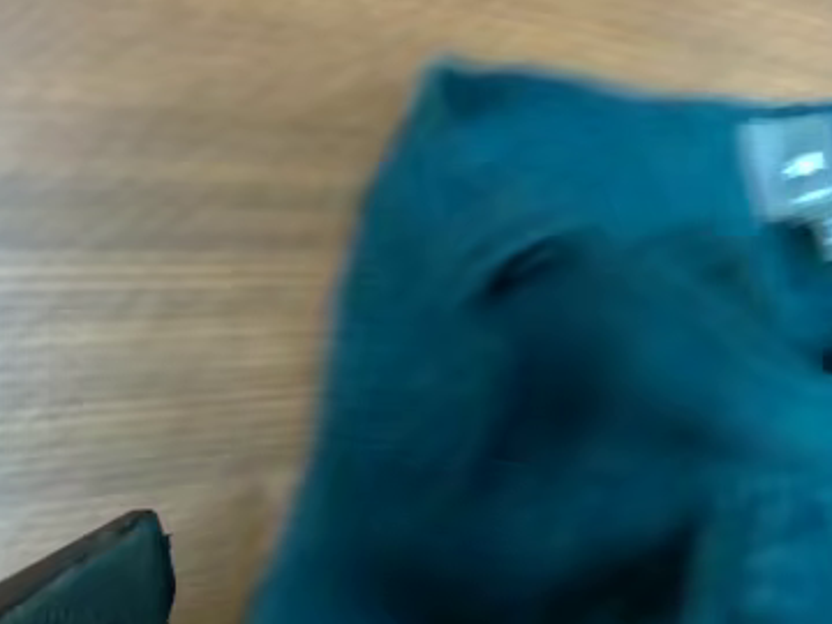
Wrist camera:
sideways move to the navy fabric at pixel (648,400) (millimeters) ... right: 30
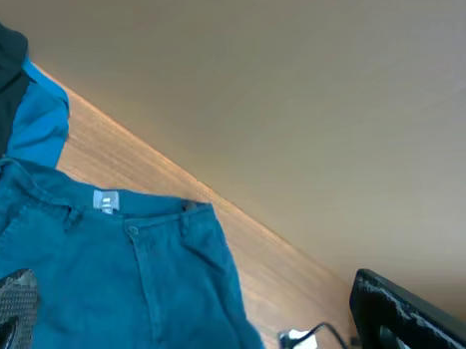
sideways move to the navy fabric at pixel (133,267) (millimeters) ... left: 90
